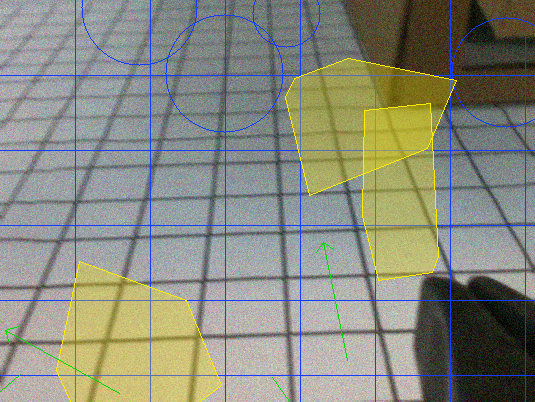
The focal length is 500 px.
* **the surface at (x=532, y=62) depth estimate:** 417 millimetres
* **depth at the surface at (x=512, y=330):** 92 millimetres
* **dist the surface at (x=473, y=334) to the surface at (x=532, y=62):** 402 millimetres
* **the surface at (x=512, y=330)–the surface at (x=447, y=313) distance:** 11 millimetres
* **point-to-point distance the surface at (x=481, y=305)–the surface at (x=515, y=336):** 11 millimetres
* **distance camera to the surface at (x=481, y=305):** 101 millimetres
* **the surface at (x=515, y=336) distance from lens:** 90 millimetres
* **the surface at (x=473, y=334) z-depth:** 89 millimetres
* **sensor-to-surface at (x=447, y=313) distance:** 97 millimetres
